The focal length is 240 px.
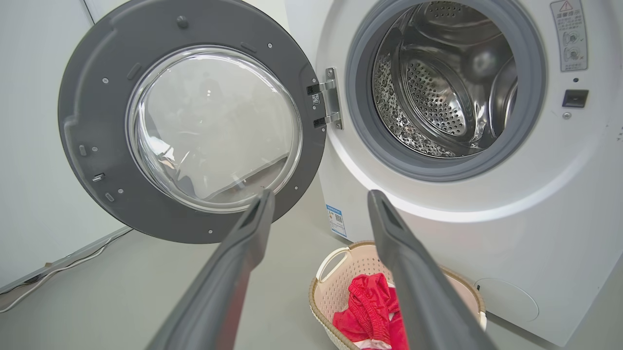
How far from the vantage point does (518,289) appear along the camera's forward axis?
439 mm

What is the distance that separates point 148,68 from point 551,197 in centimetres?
64.2

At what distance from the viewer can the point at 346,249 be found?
592mm

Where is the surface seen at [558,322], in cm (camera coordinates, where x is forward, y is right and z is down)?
(40.9, 46.6, 24.2)

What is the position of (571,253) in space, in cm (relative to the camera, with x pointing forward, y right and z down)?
(34.6, 40.9, 9.6)

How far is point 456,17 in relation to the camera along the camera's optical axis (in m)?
0.638

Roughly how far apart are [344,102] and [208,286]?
56.1 centimetres

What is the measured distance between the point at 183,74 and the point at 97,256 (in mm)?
1200

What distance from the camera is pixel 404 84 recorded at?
0.852 metres

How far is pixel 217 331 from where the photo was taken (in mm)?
64

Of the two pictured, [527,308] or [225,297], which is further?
[527,308]

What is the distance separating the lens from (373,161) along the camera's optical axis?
22.71 inches

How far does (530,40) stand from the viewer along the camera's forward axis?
0.287m

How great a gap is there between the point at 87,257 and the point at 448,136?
1597 millimetres

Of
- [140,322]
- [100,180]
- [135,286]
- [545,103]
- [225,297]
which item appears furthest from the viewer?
[135,286]

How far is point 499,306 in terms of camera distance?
0.491m

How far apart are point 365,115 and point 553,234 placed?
40.2 centimetres

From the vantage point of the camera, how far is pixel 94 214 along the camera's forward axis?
1016 mm

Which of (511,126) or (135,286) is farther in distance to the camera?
(135,286)

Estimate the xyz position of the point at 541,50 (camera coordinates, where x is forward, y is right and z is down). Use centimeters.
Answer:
(28.6, 30.0, -18.4)

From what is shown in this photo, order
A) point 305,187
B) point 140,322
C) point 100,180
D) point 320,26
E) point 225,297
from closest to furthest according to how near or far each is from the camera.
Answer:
point 225,297 < point 100,180 < point 320,26 < point 305,187 < point 140,322

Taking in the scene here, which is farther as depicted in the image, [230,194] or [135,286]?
[135,286]

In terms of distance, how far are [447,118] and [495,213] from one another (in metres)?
0.506
